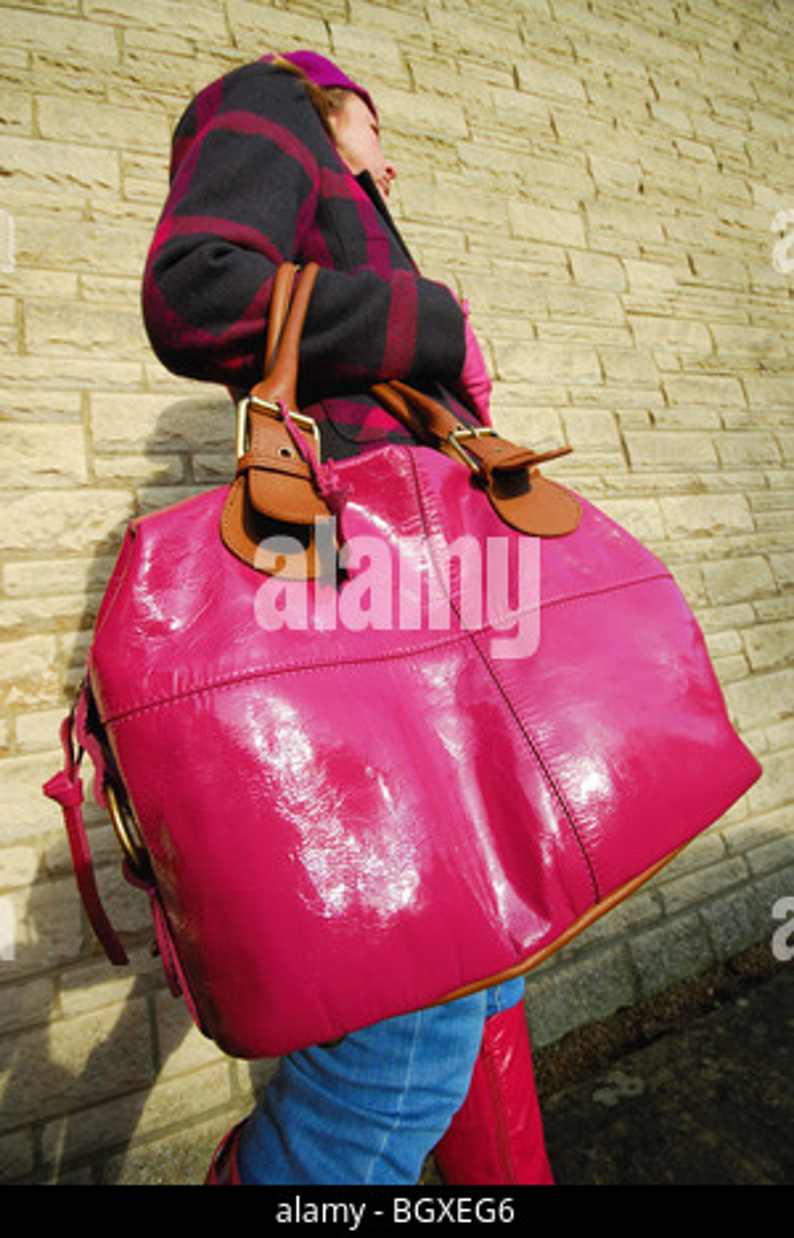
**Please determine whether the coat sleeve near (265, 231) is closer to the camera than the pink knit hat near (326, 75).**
Yes.

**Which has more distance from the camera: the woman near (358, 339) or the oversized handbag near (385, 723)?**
The woman lies farther out.

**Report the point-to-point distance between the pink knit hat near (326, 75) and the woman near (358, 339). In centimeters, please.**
About 48.6 cm.

